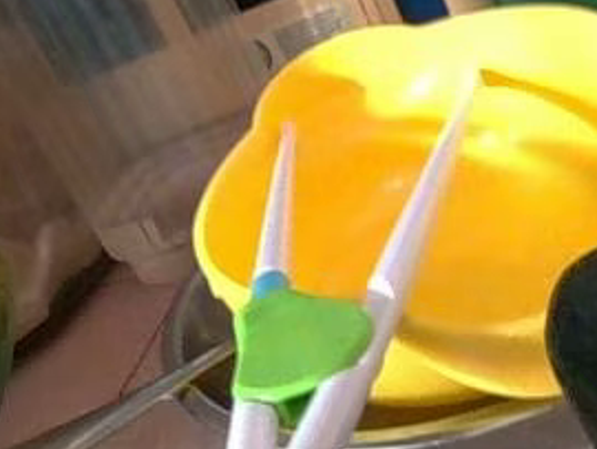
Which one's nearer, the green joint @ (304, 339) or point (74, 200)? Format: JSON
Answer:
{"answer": "green joint @ (304, 339)"}
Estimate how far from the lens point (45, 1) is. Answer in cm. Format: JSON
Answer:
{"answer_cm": 29.8}
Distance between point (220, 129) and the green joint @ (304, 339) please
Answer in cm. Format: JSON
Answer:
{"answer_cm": 19.4}
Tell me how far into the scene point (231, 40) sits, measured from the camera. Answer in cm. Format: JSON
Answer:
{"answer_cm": 33.9}
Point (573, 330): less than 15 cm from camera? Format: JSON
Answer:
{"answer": true}
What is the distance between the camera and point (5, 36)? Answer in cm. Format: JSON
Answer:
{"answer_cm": 30.2}
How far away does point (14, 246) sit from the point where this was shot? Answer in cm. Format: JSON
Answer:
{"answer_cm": 32.6}
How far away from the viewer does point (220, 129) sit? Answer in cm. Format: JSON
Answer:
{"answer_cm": 33.3}
